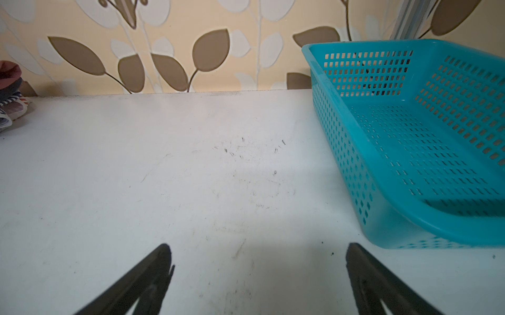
**Would the gripper have to move left or right to meet the teal plastic basket @ column 450, row 226?**
Right.

**Work out how far the teal plastic basket @ column 450, row 226 is from the camera's viewpoint. Measure in cm.**
8.7 centimeters.

**For the hand to aim right at the teal plastic basket @ column 450, row 226, up or down according to its camera?**
Up.

